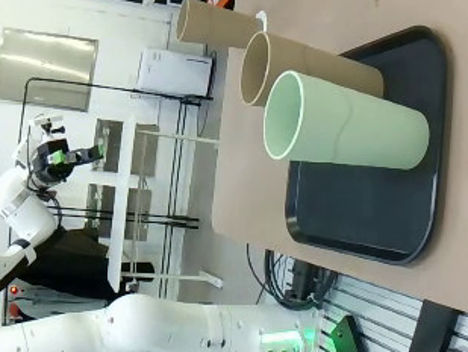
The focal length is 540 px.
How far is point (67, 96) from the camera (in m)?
4.22
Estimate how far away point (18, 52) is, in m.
4.06
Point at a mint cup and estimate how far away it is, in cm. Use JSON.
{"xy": [323, 122], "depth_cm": 48.4}
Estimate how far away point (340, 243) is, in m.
0.69
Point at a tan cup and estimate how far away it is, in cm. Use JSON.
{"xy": [270, 56], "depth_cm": 55.5}
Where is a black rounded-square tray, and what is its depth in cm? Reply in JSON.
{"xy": [374, 213], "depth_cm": 62.9}
